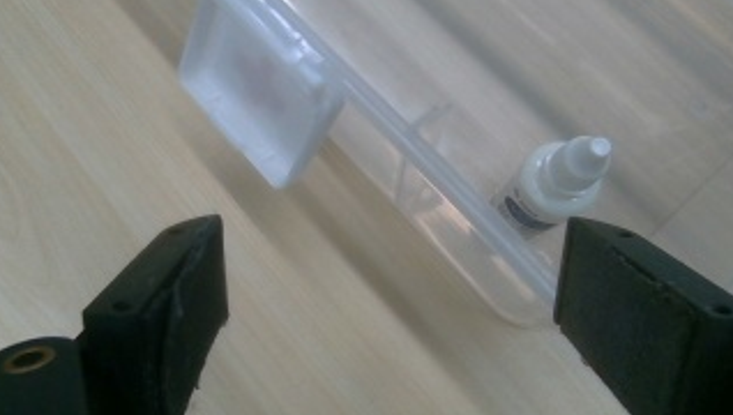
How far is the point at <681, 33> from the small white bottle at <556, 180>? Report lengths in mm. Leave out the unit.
154
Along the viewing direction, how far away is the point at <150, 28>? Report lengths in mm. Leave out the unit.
269
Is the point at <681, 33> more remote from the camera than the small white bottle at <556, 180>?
Yes.
